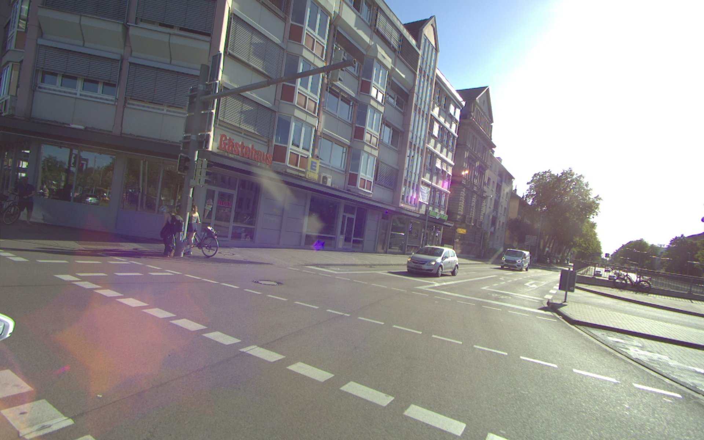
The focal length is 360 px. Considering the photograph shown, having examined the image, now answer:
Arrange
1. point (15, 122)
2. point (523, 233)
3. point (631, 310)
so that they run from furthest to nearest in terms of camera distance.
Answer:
point (523, 233), point (631, 310), point (15, 122)

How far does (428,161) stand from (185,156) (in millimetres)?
23640

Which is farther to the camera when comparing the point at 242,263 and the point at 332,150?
the point at 332,150

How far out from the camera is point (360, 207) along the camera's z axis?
25609 millimetres

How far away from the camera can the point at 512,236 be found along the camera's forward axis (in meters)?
74.5

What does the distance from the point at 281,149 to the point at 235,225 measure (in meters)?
4.48

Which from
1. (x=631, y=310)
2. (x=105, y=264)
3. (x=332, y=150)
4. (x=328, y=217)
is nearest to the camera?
(x=105, y=264)

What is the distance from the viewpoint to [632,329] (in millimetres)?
9189

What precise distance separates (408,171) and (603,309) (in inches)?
723

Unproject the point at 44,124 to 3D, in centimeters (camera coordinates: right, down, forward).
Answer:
(-1141, -376, 1336)

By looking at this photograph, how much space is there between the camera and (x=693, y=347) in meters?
8.22

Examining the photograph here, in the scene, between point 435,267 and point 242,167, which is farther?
point 435,267

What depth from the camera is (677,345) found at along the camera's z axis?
27.2 ft

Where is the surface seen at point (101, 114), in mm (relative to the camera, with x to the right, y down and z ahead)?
(-9915, -4374, 14220)

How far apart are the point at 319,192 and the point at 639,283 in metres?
20.9

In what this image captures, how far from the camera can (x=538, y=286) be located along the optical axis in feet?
64.8

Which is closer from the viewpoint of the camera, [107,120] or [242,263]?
[242,263]

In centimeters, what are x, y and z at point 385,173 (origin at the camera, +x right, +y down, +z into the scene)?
(245, -414, 2776)

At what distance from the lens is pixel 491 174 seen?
2334 inches

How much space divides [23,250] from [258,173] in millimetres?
8841

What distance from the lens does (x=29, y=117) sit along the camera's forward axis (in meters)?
13.8

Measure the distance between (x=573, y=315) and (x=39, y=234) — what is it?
1661 centimetres

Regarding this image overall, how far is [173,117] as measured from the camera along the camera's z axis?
14564 millimetres
